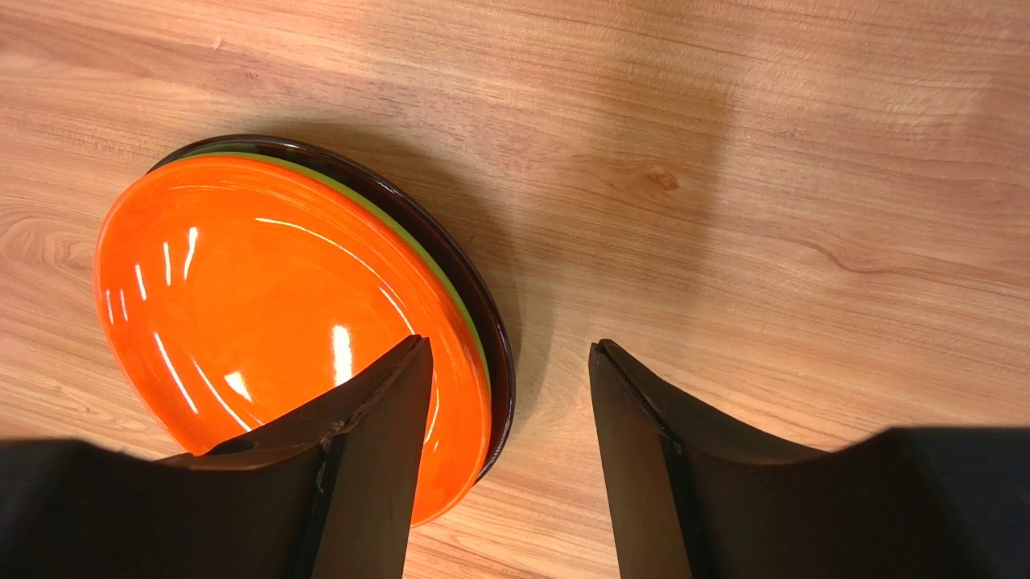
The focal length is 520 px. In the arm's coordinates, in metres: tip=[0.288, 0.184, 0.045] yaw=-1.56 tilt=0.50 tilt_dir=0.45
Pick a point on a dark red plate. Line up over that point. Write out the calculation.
Dark red plate: pixel (499, 350)
Going straight down, the gripper lands at: (528, 299)
Offset right in the image ~ -0.005 m
Offset up in the image ~ -0.008 m
Image right, in the arm's axes = (cos(yaw), sin(yaw)) = (cos(-1.56), sin(-1.56)) = (0.011, -1.000)
Image up, in the arm's axes = (-sin(yaw), cos(yaw)) = (1.000, 0.011)
Move = offset right * image right + offset up * image up = -0.005 * (0.011, -1.000) + (-0.008) * (1.000, 0.011) = (-0.008, 0.005) m
Goal = tip + move = (0.288, 0.184) + (-0.008, 0.005) = (0.280, 0.189) m
Length of the move = sqrt((-0.008)**2 + 0.005**2) = 0.009 m
Lined up before moving (within 0.02 m)? 0.009 < 0.02, so yes
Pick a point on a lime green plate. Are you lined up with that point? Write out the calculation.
Lime green plate: pixel (385, 218)
Going straight down, the gripper lands at: (528, 299)
Offset right in the image ~ -0.034 m
Offset up in the image ~ 0.036 m
Image right, in the arm's axes = (cos(yaw), sin(yaw)) = (cos(-1.56), sin(-1.56)) = (0.011, -1.000)
Image up, in the arm's axes = (-sin(yaw), cos(yaw)) = (1.000, 0.011)
Move = offset right * image right + offset up * image up = -0.034 * (0.011, -1.000) + 0.036 * (1.000, 0.011) = (0.036, 0.034) m
Goal = tip + move = (0.288, 0.184) + (0.036, 0.034) = (0.324, 0.218) m
Length of the move = sqrt(0.036**2 + 0.034**2) = 0.050 m
Lined up (within 0.02 m)? 0.050 >= 0.02, so no
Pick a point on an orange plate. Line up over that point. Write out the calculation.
Orange plate: pixel (267, 289)
Going straight down, the gripper lands at: (528, 299)
Offset right in the image ~ -0.095 m
Offset up in the image ~ -0.001 m
Image right, in the arm's axes = (cos(yaw), sin(yaw)) = (cos(-1.56), sin(-1.56)) = (0.011, -1.000)
Image up, in the arm's axes = (-sin(yaw), cos(yaw)) = (1.000, 0.011)
Move = offset right * image right + offset up * image up = -0.095 * (0.011, -1.000) + (-0.001) * (1.000, 0.011) = (-0.002, 0.095) m
Goal = tip + move = (0.288, 0.184) + (-0.002, 0.095) = (0.286, 0.279) m
Length of the move = sqrt((-0.002)**2 + 0.095**2) = 0.095 m
Lined up before moving (within 0.02 m)? 0.095 >= 0.02, so no
